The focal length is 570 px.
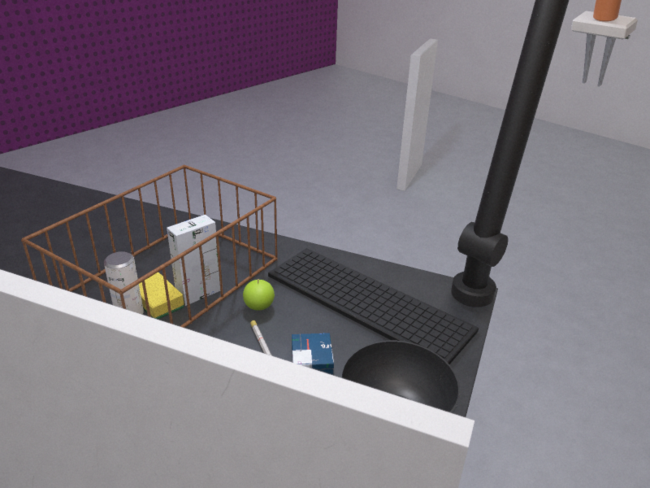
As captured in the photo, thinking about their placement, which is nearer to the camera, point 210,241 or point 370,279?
point 210,241

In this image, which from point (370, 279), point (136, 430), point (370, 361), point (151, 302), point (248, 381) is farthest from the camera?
point (370, 279)

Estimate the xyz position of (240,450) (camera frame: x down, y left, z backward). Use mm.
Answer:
(145, 59, -397)

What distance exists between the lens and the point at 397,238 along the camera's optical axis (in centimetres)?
262.8

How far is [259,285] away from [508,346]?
123.4 cm

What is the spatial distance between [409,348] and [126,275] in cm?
52.6

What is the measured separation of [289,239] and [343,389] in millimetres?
1036

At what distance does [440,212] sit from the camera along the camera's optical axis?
2851 mm

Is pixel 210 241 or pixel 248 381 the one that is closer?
pixel 248 381

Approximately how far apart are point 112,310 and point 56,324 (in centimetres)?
4.5

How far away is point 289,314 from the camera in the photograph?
44.56 inches

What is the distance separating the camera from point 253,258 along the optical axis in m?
1.30

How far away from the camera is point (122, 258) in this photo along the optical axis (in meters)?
1.04

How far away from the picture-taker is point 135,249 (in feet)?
4.31

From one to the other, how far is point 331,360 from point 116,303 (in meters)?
0.42

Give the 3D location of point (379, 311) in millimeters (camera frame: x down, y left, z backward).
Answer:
(134, -107, -1119)

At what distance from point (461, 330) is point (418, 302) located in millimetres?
109

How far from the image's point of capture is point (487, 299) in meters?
1.16

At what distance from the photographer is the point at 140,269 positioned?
124.7 centimetres

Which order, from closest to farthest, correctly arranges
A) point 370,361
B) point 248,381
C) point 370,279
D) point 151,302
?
point 248,381 < point 370,361 < point 151,302 < point 370,279

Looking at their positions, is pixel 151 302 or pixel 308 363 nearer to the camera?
pixel 308 363

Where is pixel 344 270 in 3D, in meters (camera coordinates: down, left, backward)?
(0.058, -0.042, -1.237)

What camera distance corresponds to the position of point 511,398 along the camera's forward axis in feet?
5.97
